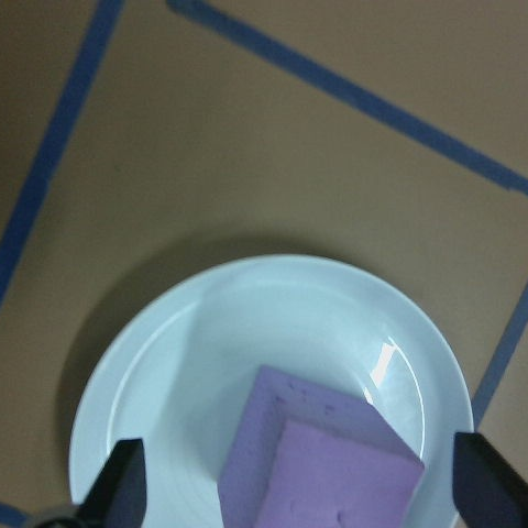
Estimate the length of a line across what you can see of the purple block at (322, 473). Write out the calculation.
Real size ≈ 8.1 cm
Endpoints: (233, 441), (408, 505)
Apparent size = √((408 - 233)² + (505 - 441)²) = 186 px
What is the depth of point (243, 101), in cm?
23.1
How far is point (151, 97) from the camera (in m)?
0.225
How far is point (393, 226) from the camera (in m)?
0.250
